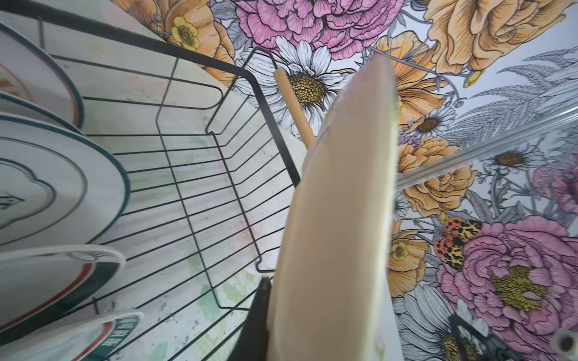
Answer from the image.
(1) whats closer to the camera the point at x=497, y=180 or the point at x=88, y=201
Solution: point at x=88, y=201
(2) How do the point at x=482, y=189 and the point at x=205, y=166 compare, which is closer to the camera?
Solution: point at x=205, y=166
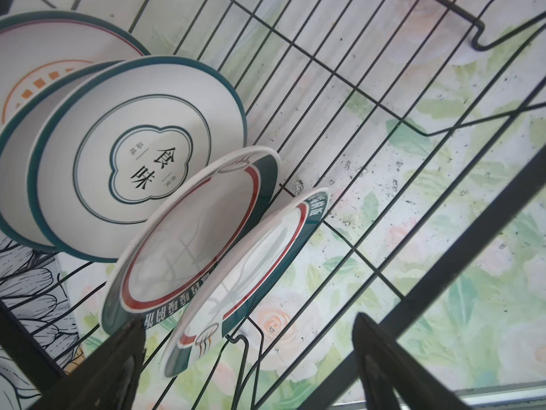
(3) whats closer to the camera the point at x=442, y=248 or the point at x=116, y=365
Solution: point at x=116, y=365
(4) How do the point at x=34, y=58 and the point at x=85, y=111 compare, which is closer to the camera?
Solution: point at x=85, y=111
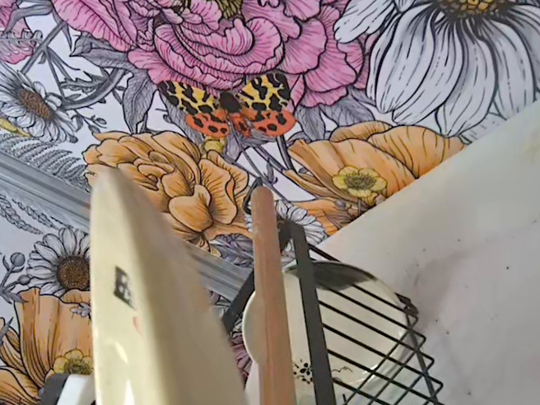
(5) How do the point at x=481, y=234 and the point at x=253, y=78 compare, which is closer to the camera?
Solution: point at x=481, y=234
